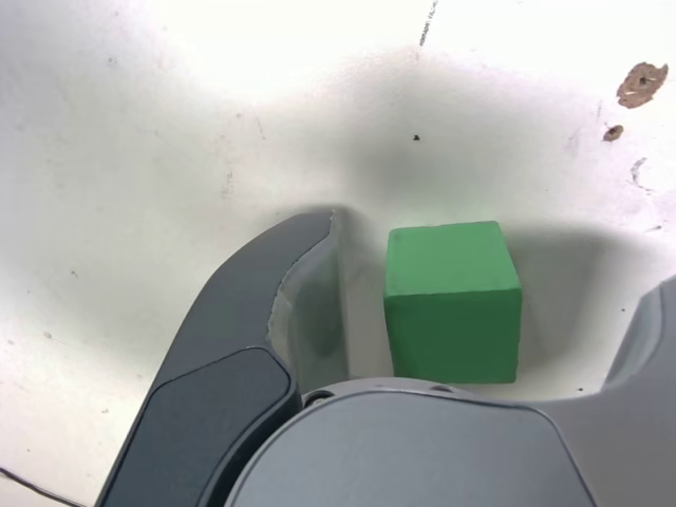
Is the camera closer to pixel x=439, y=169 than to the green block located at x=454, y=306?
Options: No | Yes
No
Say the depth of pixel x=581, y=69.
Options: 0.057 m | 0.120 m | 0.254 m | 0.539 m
0.120 m
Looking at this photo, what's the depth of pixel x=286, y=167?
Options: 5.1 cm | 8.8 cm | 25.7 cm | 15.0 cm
15.0 cm
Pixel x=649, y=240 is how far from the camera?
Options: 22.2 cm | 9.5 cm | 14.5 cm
14.5 cm
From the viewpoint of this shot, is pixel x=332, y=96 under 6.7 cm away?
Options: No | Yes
No
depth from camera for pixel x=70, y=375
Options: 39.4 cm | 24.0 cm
24.0 cm
